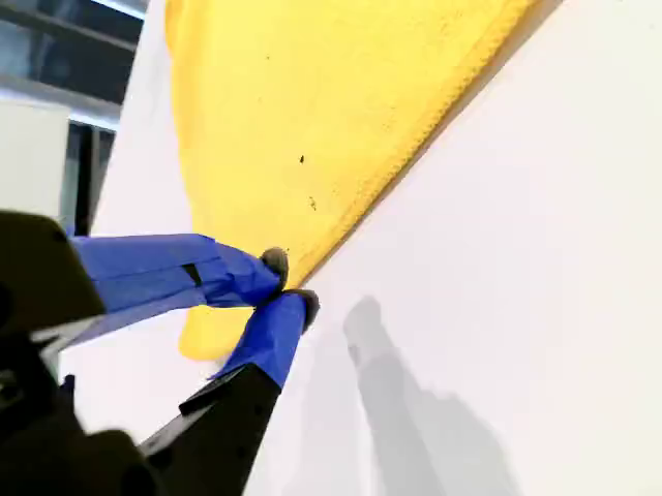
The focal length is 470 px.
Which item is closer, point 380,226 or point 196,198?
point 380,226

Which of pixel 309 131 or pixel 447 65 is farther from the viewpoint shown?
pixel 309 131

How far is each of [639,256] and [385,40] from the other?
0.403 ft

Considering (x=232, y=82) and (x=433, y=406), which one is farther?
(x=232, y=82)

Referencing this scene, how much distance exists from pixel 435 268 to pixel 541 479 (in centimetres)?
6.6

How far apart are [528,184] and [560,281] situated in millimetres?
29

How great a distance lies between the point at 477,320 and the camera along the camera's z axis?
5.44 inches

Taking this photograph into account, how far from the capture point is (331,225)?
196 millimetres

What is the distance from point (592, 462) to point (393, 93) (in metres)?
0.13

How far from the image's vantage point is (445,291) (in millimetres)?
150

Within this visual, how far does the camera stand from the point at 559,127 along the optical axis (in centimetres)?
12.6

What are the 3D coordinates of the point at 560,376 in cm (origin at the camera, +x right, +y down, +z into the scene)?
(5.6, 3.3, 11.8)

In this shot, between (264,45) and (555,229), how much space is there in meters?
0.20

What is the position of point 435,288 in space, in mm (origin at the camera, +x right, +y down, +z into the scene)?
(33, 14, 153)

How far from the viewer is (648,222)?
107mm

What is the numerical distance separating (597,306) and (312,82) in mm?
160

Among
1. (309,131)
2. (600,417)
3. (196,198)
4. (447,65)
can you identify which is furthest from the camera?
(196,198)

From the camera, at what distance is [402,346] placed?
16.0 cm

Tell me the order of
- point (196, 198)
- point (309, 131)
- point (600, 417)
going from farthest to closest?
1. point (196, 198)
2. point (309, 131)
3. point (600, 417)

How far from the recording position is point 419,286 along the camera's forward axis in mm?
159

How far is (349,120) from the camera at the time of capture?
7.75 inches

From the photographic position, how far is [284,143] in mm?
237

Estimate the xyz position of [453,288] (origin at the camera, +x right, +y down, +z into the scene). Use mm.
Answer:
(37, 13, 147)
